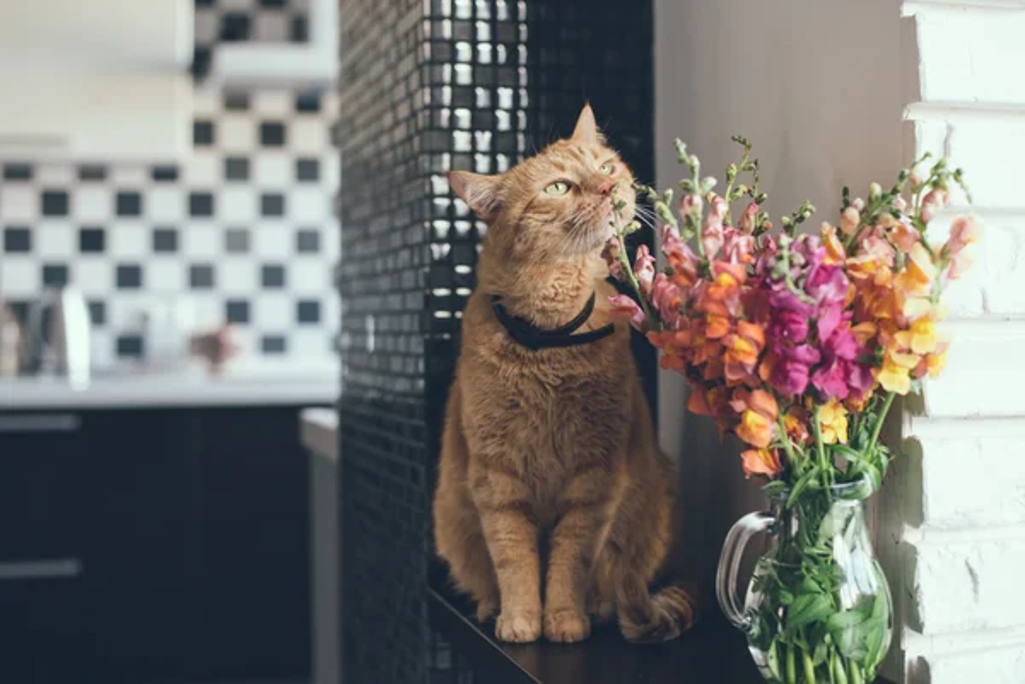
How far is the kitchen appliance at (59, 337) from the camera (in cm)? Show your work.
Edge pixels: (73, 286), (71, 385)
True size ~ 28.7 cm
Apparent size = sqrt((73 - 71)**2 + (385 - 286)**2) = 99 px
Focal length ~ 1120 px
Distance = focal length * true size / apparent size = 1120 * 28.7 / 99 = 324.7 cm
